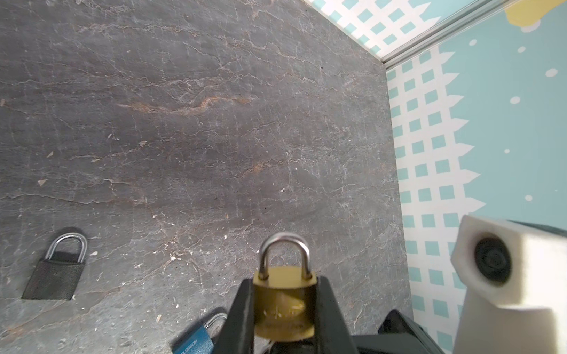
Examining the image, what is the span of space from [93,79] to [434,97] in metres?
0.717

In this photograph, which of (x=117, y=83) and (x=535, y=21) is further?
(x=535, y=21)

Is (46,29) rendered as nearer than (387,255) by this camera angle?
Yes

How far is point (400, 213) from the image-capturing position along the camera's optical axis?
0.589 m

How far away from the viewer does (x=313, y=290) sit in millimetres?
88

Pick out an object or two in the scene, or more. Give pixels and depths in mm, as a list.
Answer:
- brass padlock (283, 311): 77 mm
- blue padlock (195, 351): 255 mm

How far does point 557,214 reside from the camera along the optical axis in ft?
1.393

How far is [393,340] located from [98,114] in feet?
1.017

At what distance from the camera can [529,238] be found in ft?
0.309

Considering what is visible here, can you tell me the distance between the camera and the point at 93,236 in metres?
0.226

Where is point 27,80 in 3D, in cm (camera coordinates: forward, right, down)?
(21.0, -24.1, -8.5)

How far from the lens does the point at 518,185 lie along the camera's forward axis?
1.537ft

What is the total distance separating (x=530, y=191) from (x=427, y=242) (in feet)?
0.713

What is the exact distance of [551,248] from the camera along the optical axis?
0.092 metres

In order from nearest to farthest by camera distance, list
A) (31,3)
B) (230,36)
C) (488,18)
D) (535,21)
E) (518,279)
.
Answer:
(518,279), (31,3), (230,36), (535,21), (488,18)

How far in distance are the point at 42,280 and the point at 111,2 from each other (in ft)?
0.923

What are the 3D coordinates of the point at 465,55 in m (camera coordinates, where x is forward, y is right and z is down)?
(0.567, 0.451, -0.284)

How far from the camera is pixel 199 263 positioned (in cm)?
28.2
